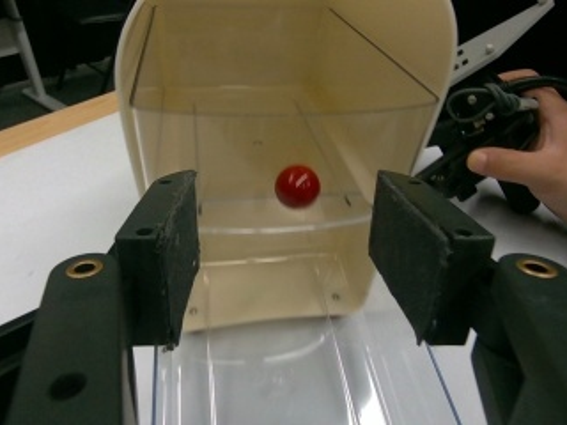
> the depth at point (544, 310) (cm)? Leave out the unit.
6.5
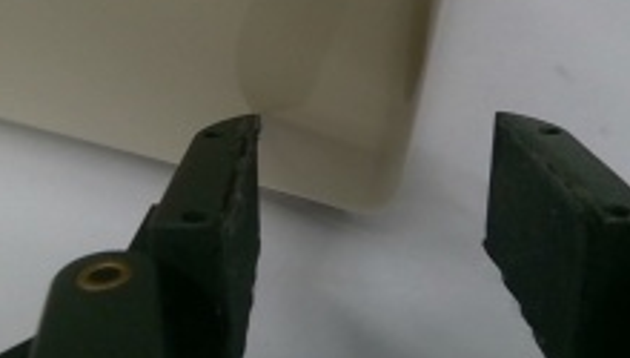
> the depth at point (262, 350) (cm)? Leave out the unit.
13.6
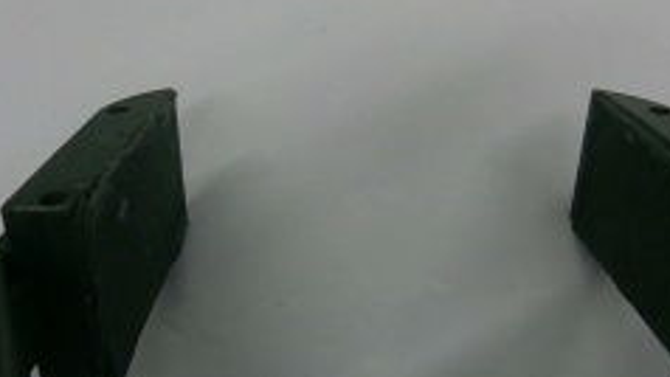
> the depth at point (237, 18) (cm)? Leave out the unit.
13.4
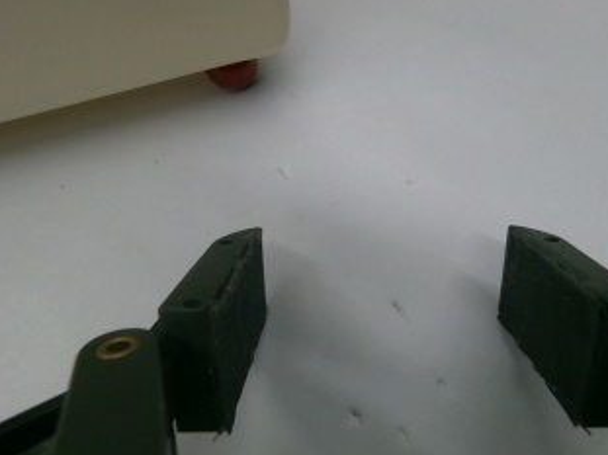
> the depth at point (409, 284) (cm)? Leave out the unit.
10.6
